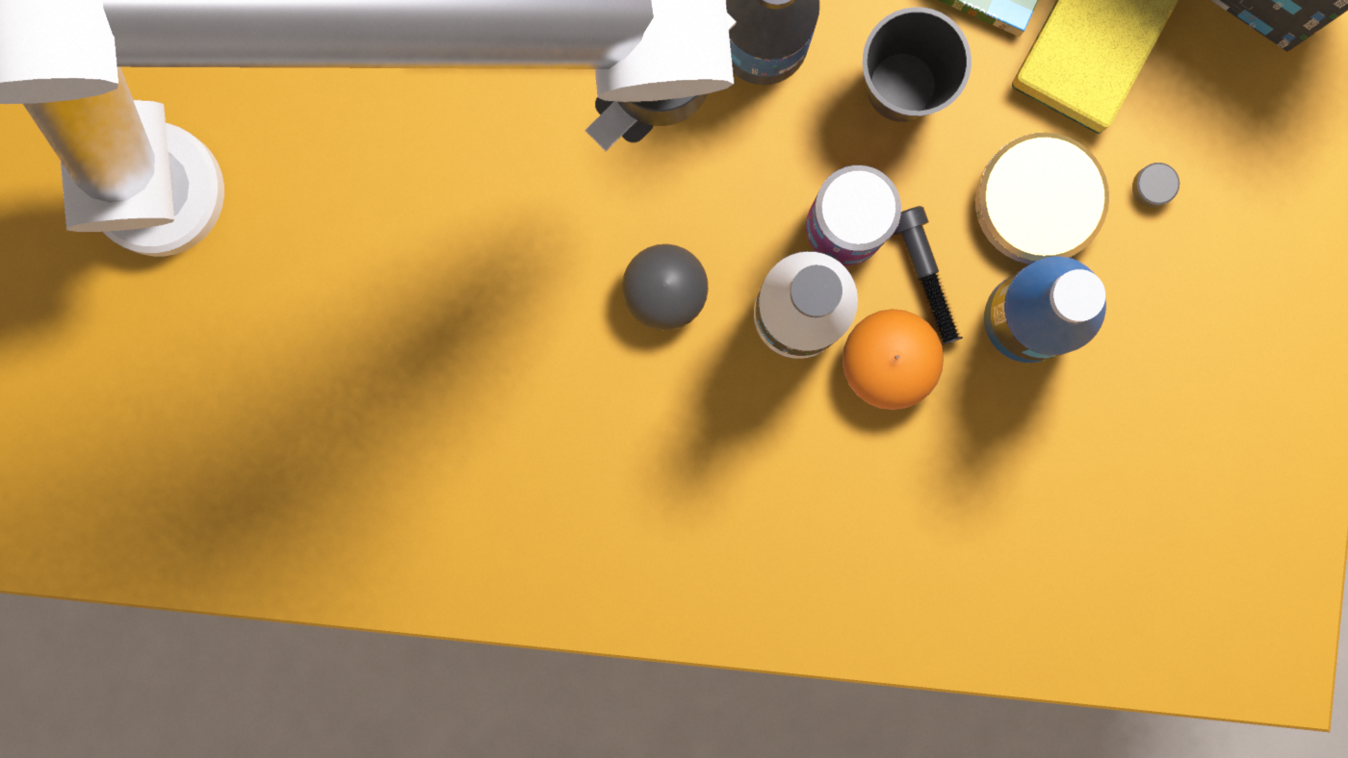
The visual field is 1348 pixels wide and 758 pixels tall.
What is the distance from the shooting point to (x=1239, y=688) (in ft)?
6.073

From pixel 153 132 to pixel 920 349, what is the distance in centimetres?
50.3

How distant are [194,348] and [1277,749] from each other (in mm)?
1216

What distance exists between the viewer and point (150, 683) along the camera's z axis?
8.579ft

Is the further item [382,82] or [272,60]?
[382,82]

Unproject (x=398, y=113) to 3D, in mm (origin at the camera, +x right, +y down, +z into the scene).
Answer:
(-184, -176, 1864)

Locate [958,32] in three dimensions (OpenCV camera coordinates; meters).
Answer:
(0.178, -0.217, 1.754)

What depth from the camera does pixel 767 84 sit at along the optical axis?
1.862 m

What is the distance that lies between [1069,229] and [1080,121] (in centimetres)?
7.8

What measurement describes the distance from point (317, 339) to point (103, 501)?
0.178 meters

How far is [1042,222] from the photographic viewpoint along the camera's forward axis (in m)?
1.827

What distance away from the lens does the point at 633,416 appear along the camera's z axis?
6.092 ft

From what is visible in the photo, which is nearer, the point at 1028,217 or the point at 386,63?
the point at 386,63

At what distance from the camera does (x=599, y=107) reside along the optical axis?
155.7 cm

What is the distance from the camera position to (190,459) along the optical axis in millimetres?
1856

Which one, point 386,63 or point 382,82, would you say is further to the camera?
point 382,82

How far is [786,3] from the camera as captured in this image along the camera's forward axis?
163.7 centimetres
